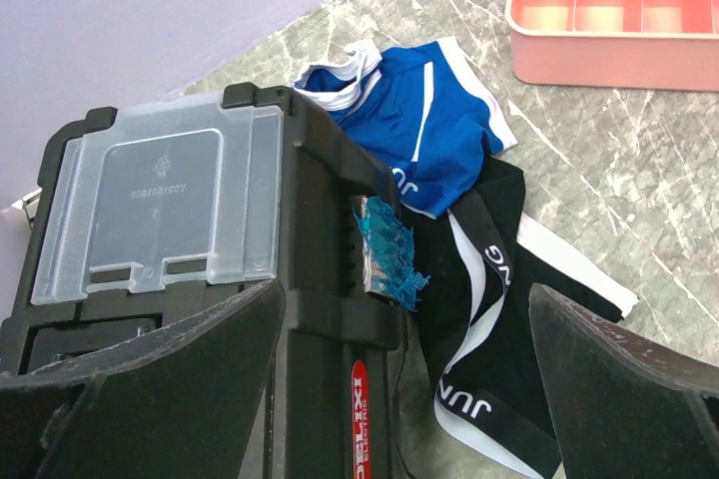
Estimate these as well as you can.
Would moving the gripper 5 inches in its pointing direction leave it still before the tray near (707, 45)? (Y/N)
Y
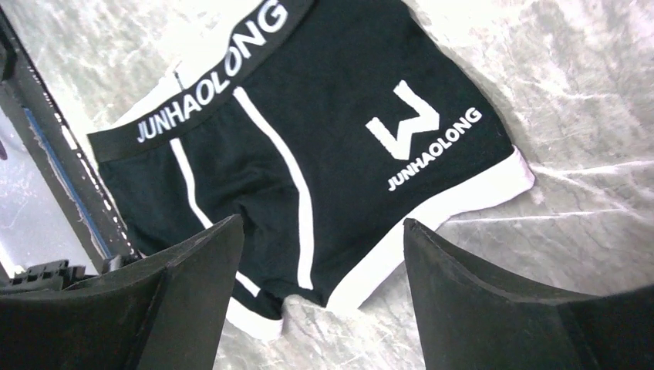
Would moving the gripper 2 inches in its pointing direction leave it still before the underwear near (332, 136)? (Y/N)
Y
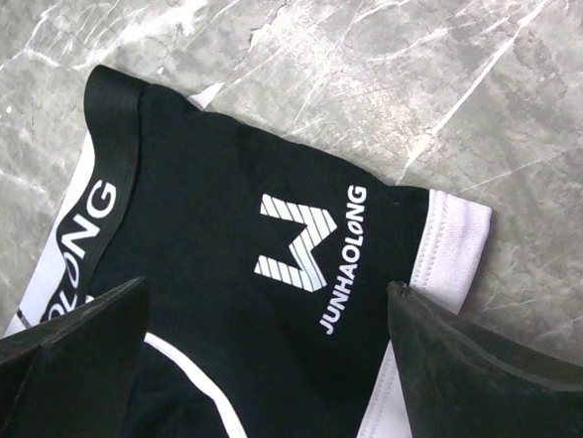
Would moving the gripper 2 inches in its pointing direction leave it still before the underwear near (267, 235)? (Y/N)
N
